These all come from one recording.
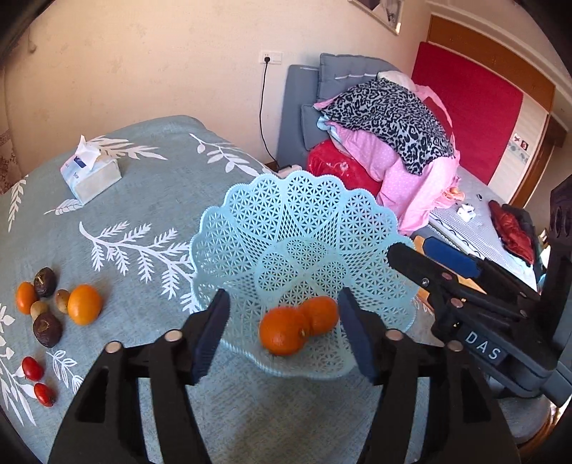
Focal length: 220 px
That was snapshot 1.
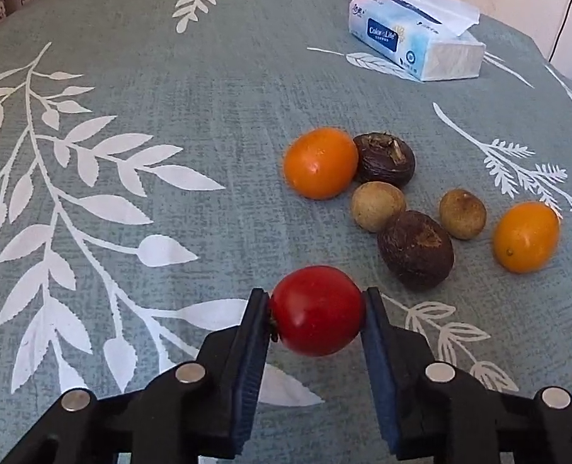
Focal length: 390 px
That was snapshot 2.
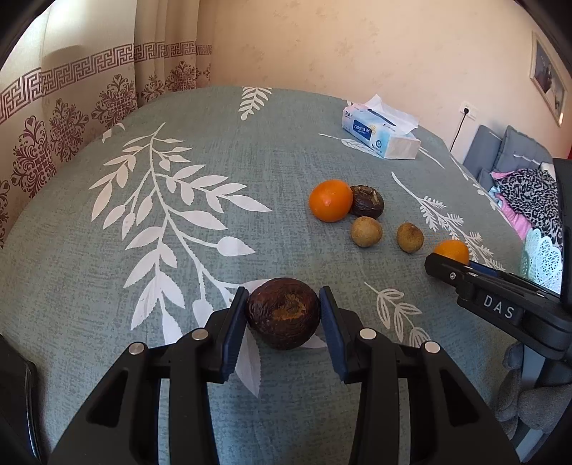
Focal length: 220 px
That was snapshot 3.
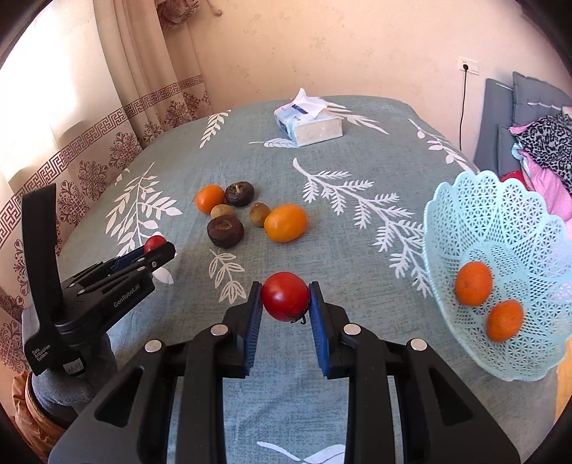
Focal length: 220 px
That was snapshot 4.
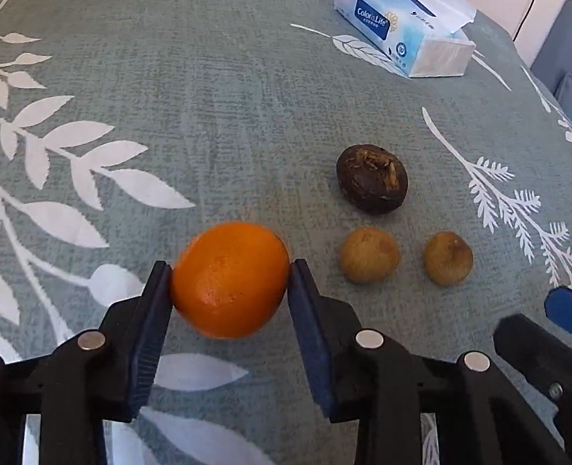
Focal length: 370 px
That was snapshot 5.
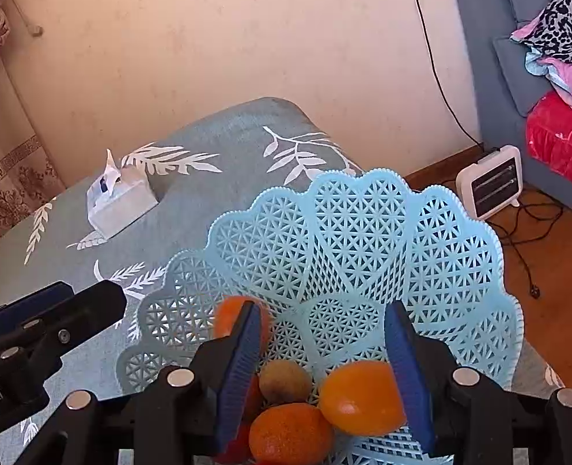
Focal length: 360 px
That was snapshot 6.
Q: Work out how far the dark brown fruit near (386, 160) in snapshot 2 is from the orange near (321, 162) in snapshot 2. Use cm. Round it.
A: 4 centimetres
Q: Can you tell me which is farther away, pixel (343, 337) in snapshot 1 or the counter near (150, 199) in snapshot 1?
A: The counter near (150, 199) in snapshot 1
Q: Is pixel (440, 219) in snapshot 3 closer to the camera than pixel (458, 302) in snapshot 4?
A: No
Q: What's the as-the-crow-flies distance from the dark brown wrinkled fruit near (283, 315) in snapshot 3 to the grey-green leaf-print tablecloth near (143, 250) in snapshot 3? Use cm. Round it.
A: 12 centimetres
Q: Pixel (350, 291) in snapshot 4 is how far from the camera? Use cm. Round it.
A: 18 centimetres
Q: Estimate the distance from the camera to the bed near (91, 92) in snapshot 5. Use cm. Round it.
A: 18 centimetres
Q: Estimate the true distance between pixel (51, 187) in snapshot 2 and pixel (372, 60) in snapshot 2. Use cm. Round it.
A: 29 centimetres
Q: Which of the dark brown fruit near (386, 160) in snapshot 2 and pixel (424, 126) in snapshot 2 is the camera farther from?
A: Pixel (424, 126) in snapshot 2
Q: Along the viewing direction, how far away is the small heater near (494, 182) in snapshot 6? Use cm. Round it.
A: 112 centimetres
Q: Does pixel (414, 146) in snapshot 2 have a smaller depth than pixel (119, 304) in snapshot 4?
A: No
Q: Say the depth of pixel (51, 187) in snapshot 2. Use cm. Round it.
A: 19 centimetres
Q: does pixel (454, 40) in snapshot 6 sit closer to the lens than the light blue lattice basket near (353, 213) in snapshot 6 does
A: No
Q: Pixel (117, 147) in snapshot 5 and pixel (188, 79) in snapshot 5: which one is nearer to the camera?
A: Pixel (117, 147) in snapshot 5
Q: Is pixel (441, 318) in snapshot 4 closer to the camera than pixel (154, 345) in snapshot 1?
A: No
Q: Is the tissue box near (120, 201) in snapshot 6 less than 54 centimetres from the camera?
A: Yes
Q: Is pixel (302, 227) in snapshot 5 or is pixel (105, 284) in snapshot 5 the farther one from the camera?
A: Pixel (302, 227) in snapshot 5
